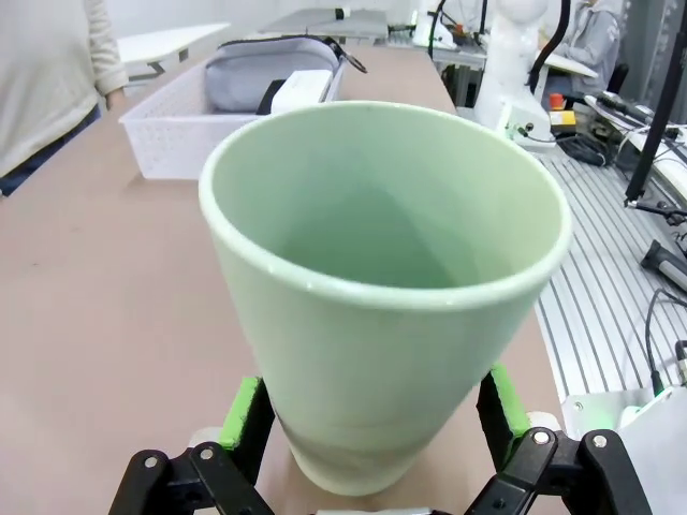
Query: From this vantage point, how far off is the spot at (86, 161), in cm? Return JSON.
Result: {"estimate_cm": 42.1}
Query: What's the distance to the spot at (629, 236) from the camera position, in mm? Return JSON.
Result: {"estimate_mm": 593}
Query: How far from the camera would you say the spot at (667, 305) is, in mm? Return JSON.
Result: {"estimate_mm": 465}
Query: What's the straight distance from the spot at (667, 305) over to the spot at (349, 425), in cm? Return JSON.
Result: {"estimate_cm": 63.9}
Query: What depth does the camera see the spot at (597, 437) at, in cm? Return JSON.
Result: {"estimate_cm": 8.3}
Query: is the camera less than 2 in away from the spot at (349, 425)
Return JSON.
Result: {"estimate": false}
